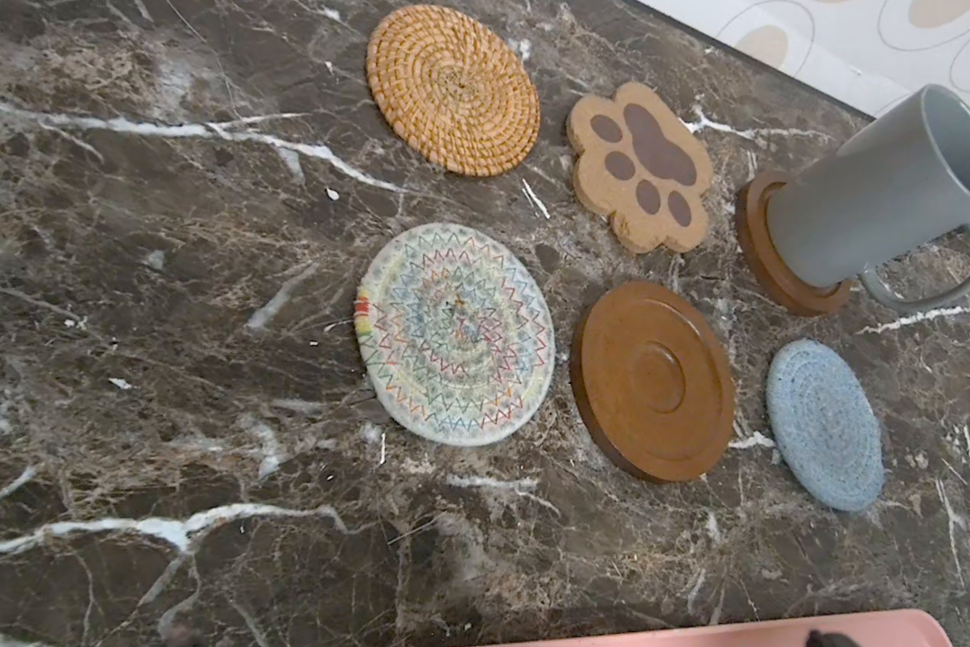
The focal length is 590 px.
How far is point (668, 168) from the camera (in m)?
0.41
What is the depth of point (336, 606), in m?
0.23
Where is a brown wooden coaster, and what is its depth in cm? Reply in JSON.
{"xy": [652, 371], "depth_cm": 34.0}
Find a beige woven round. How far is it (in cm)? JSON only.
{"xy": [447, 77], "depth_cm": 34.0}
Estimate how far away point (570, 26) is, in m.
0.41
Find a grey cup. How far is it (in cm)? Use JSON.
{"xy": [917, 180], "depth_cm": 34.3}
